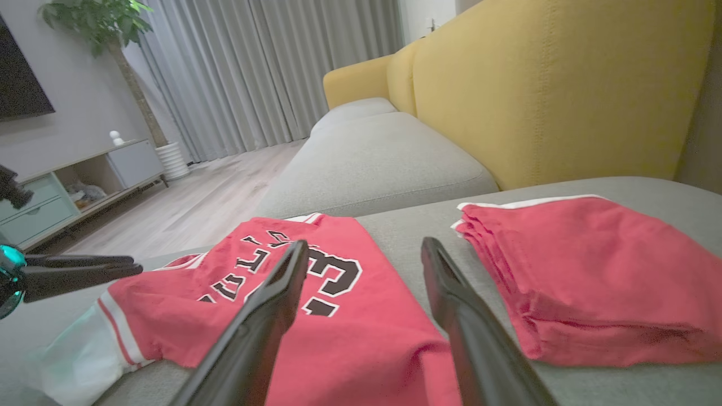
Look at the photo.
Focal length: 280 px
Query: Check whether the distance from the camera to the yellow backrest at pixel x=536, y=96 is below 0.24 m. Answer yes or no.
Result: No
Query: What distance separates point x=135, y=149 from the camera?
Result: 2.42 m
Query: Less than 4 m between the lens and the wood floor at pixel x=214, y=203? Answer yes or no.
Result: Yes
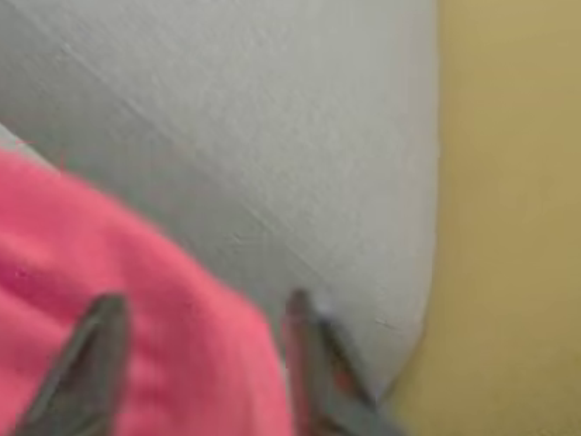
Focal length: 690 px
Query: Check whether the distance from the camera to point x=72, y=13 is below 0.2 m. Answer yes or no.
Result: No
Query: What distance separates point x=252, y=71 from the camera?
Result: 0.46 m
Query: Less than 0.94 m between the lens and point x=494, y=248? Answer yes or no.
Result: Yes
